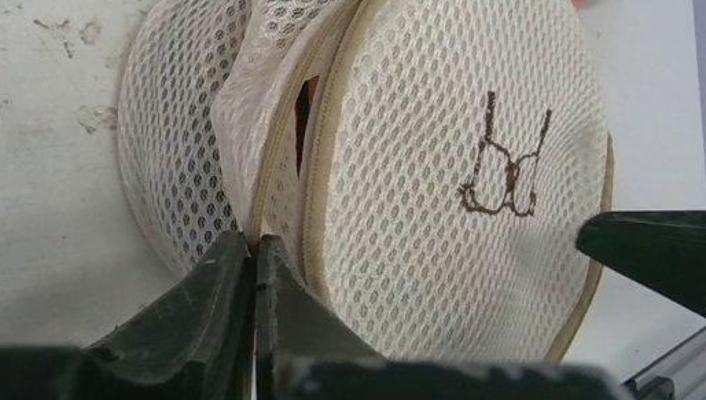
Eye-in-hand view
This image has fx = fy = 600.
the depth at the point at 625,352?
Approx. 52cm
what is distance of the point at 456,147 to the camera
Approx. 17cm
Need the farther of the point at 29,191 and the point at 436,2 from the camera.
The point at 29,191
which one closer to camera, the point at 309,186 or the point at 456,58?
The point at 309,186
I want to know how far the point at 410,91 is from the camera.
Approx. 16cm
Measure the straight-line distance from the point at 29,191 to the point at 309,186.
Approx. 11cm
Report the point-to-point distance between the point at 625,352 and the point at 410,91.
Approx. 44cm
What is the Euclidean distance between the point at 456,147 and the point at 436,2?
Approx. 4cm
